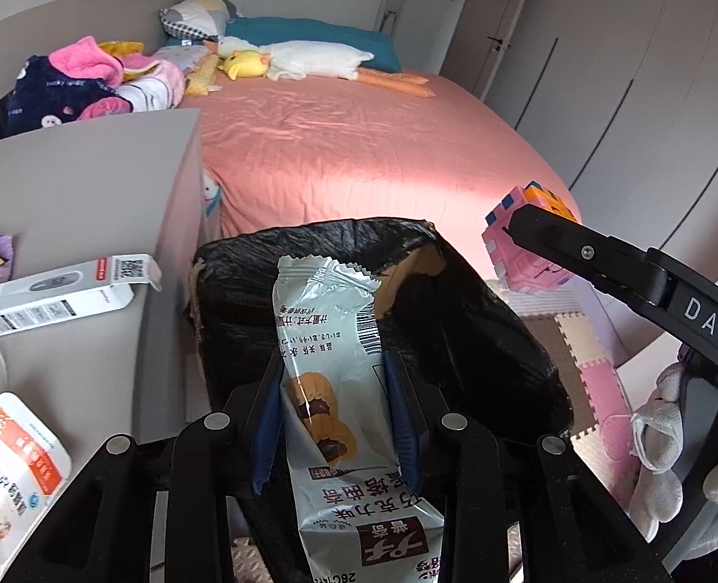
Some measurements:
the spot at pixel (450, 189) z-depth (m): 0.98
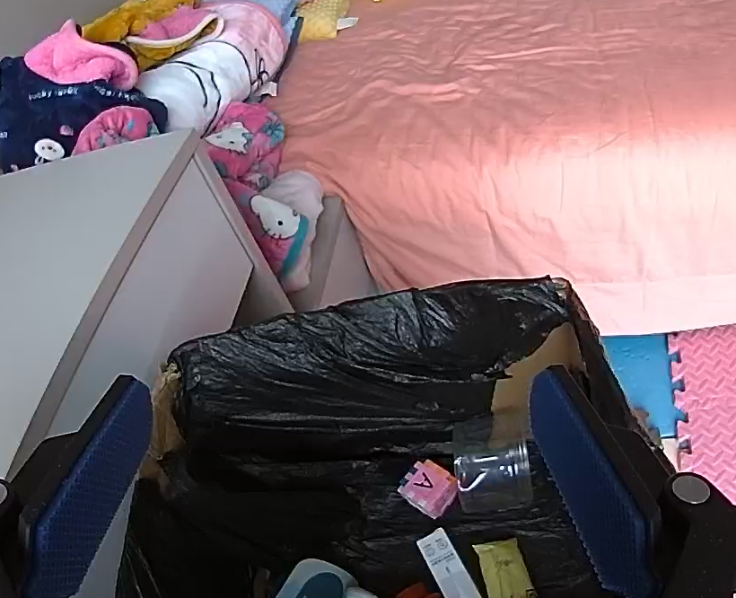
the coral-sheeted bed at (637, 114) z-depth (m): 0.77
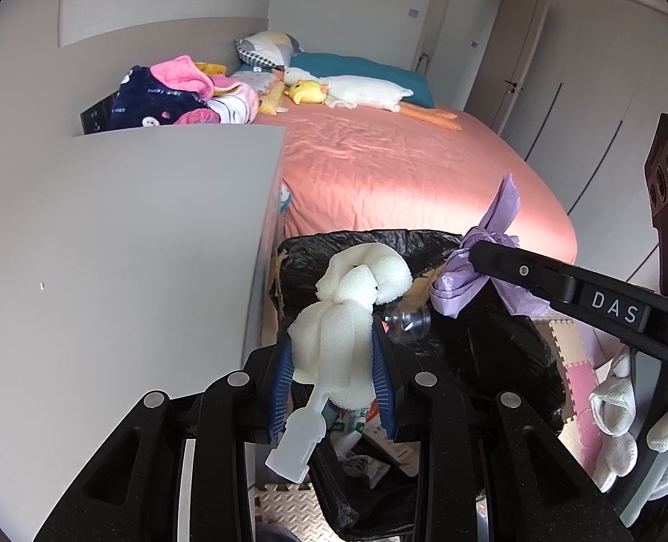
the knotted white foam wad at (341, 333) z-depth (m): 0.11
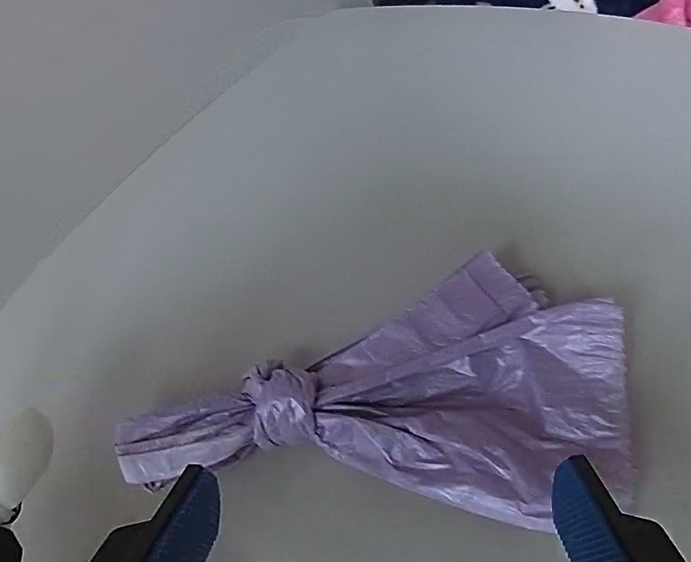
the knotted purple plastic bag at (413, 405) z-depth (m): 0.16
